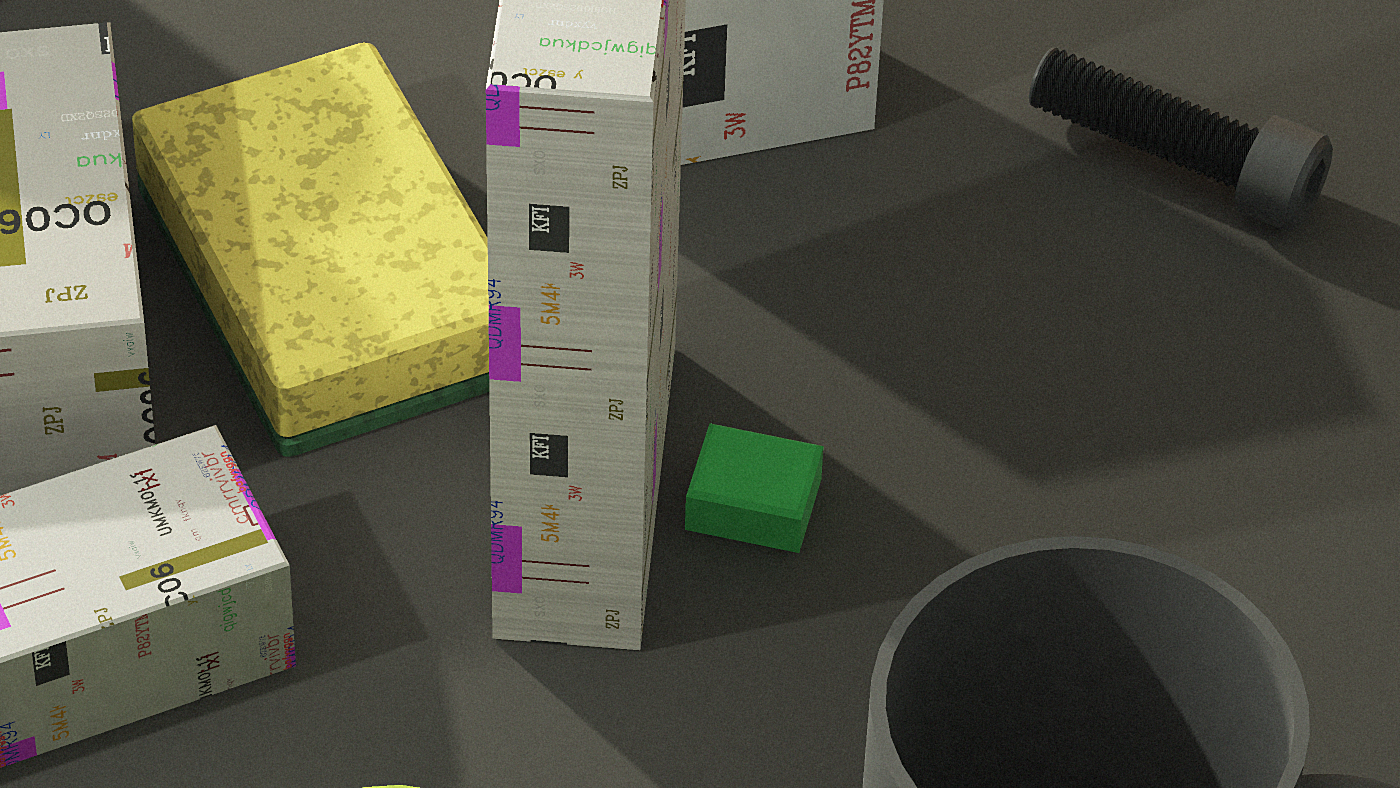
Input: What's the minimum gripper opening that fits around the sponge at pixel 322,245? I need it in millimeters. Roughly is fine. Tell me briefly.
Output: Something like 66 mm.
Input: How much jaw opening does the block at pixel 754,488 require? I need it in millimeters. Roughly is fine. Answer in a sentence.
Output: I'd put it at 28 mm.
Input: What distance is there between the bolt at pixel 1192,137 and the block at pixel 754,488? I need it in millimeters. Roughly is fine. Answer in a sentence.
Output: It's about 152 mm.
